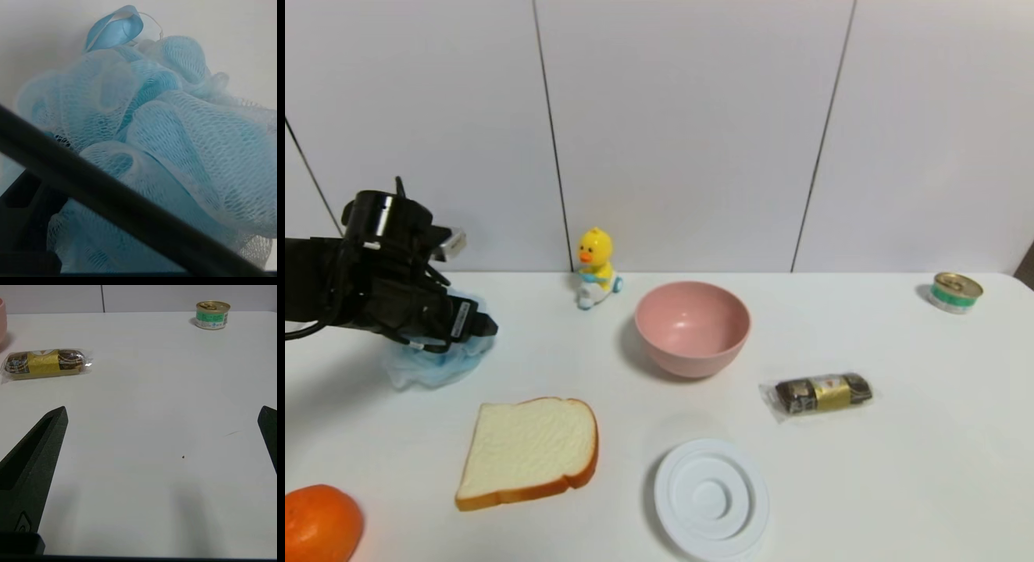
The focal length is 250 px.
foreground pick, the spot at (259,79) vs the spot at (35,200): The spot at (35,200).
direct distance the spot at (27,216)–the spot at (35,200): 0.6 cm.
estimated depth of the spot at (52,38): 18.9 cm.
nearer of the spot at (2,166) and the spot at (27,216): The spot at (27,216).
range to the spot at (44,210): 7.8 cm.
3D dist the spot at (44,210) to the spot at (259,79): 15.1 cm.
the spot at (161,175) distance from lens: 7.4 cm.
